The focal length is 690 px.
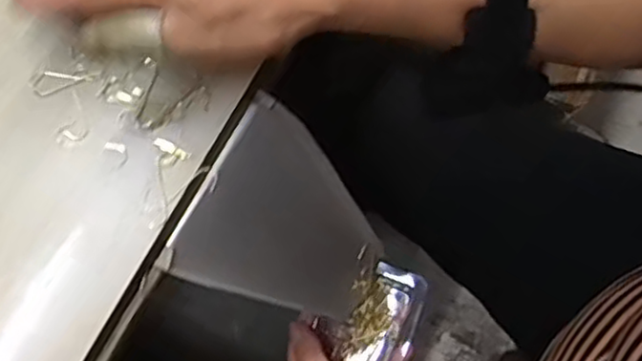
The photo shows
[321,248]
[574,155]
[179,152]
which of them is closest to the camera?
[179,152]

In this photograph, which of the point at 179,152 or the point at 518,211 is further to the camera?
the point at 518,211

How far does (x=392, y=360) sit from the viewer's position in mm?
510

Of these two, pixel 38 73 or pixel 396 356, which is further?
pixel 396 356

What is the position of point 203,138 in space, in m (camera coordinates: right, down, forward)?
(-0.066, -0.024, 0.385)

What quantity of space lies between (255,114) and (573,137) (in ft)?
1.06

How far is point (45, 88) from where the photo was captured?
1.284ft

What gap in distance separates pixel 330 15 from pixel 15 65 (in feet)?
0.61

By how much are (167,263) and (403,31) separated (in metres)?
0.18

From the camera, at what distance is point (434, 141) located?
0.63m

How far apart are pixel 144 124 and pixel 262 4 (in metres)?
0.11

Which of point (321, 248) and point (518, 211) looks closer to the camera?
point (321, 248)

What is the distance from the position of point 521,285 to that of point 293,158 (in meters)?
0.32

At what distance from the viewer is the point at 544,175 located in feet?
2.04

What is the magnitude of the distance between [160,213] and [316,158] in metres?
0.11

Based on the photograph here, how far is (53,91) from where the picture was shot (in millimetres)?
391

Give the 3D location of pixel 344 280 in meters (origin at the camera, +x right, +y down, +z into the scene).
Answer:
(0.016, 0.070, 0.483)

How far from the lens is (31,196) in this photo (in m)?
0.38

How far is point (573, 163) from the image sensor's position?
0.61 metres

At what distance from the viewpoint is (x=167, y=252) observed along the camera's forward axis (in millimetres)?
384

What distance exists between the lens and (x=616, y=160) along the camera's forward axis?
596 mm

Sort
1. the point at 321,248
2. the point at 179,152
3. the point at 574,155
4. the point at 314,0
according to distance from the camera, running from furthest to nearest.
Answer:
the point at 574,155 → the point at 321,248 → the point at 179,152 → the point at 314,0

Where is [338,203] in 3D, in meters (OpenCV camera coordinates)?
(0.012, 0.016, 0.464)
